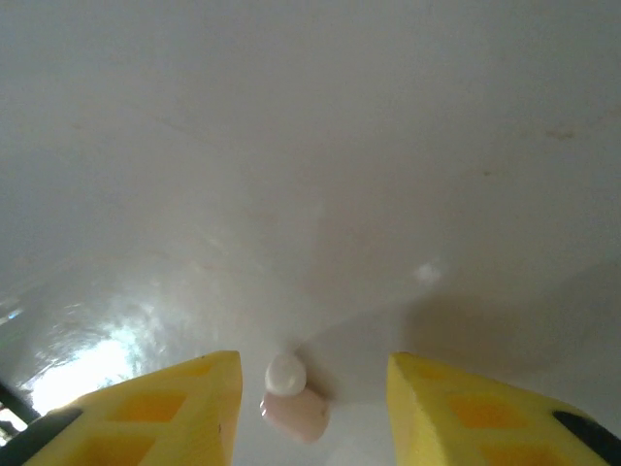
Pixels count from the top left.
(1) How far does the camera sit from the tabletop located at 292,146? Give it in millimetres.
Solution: 85
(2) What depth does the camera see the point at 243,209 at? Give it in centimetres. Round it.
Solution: 10
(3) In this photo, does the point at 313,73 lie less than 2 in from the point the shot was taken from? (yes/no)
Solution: No
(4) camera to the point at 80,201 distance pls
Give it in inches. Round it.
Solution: 5
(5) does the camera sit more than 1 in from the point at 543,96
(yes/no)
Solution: Yes
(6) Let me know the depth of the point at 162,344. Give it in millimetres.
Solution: 155
